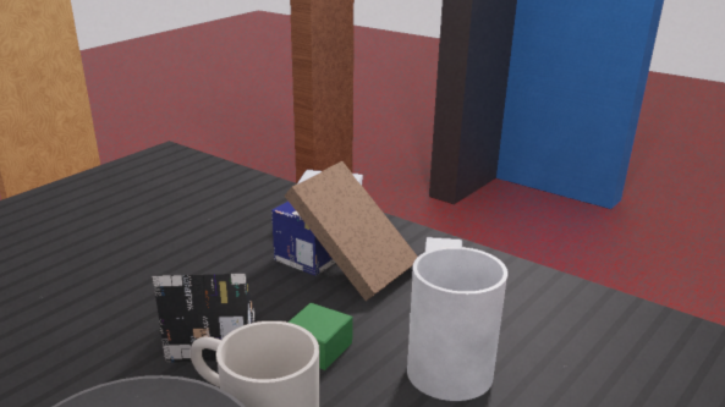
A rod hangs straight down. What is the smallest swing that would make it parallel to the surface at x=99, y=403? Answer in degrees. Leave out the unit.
15
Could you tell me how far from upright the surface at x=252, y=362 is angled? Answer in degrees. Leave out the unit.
1
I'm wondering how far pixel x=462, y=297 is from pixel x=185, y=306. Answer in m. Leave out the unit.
0.252
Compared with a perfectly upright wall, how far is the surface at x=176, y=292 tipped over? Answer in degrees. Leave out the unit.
0
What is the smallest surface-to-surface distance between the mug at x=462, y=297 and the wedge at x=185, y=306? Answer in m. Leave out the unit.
0.149
